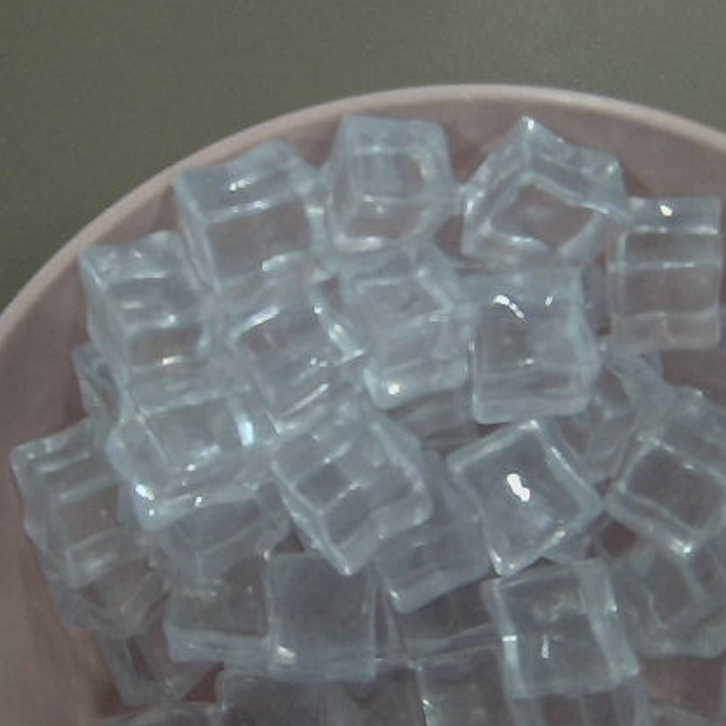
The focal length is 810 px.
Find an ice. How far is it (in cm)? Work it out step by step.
Location: (388, 171)
Edges: (326, 186), (452, 172)
Span in the image = sqrt((452 - 326)^2 + (186 - 172)^2) = 127 px
True span ≈ 2.4 cm
Depth = focal length * true span / span in the image = 810 * 2.4 / 127 = 15.3 cm
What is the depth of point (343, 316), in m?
0.152
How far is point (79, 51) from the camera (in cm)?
27.3
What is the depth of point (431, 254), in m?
0.154
